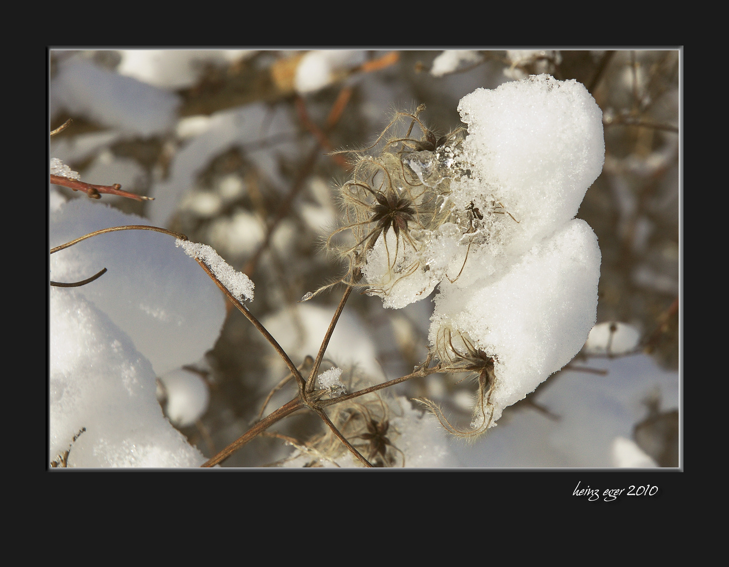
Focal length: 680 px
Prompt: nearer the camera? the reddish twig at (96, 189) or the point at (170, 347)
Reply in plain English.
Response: The reddish twig at (96, 189), by the look of it.

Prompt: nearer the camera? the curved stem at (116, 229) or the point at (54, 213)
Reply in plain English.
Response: The curved stem at (116, 229), by the look of it.

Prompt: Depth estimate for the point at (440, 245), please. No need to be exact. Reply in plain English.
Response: Around 17 cm.

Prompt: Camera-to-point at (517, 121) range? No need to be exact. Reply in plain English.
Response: Depth: 16 cm.

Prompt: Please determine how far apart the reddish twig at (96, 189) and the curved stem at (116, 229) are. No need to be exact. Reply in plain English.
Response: I'd say 1 cm.

